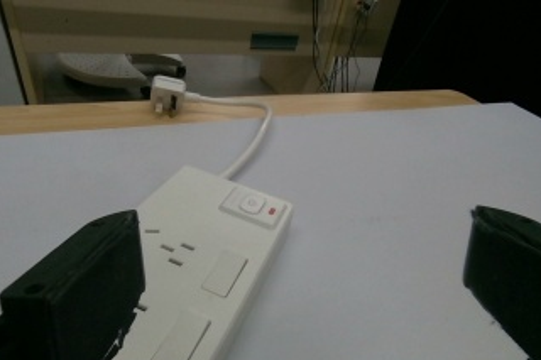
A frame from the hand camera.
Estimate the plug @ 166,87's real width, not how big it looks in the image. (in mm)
36 mm.
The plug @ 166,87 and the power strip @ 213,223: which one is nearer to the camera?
The power strip.
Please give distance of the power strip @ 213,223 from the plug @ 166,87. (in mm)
230 mm.
